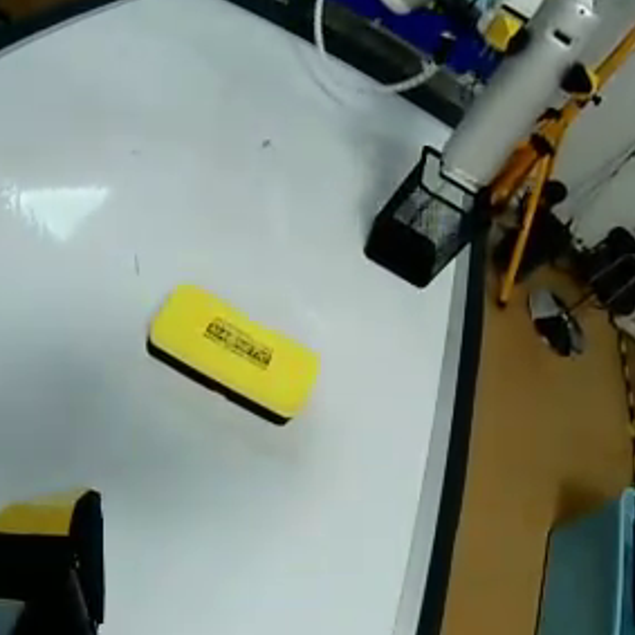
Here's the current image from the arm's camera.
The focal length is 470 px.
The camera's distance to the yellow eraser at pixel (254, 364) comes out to twenty-nine centimetres.
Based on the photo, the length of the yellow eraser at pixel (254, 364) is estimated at eleven centimetres.
